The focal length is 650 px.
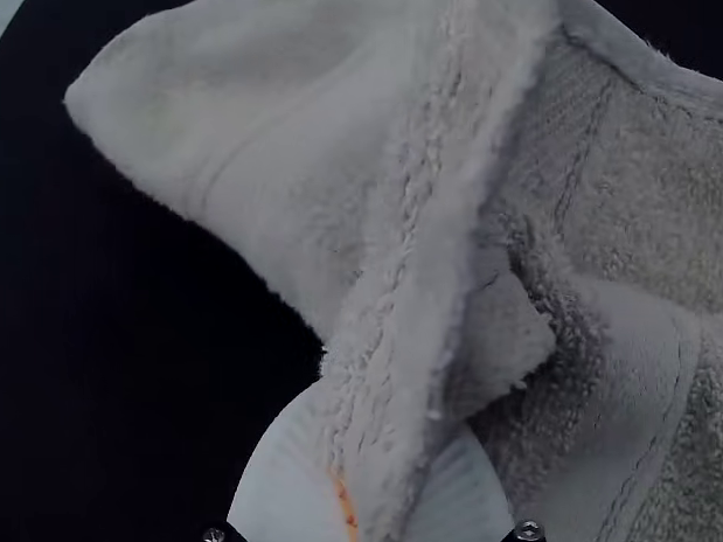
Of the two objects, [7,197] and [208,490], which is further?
[7,197]

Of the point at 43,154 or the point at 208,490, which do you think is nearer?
the point at 208,490

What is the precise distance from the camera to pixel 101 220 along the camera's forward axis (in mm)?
282

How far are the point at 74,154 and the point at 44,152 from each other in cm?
3.6

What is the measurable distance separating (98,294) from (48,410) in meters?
0.062

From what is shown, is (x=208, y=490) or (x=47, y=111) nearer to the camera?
(x=208, y=490)

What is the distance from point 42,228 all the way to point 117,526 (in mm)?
168

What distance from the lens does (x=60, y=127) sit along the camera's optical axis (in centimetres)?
33.0

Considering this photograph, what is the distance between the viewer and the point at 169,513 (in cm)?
21.2

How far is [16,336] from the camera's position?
0.291 metres

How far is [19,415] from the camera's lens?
273 millimetres

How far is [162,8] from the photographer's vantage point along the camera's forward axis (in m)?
0.326

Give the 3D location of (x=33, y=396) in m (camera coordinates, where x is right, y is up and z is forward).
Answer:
(-0.161, -0.060, 0.270)

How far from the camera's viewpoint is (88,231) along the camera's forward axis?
284 mm

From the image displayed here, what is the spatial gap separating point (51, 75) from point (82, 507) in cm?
28.3

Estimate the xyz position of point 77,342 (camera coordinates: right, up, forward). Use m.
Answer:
(-0.129, -0.032, 0.264)

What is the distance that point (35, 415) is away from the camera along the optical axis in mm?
267

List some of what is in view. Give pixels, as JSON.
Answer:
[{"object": "thick stitched hem", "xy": [394, 259]}]
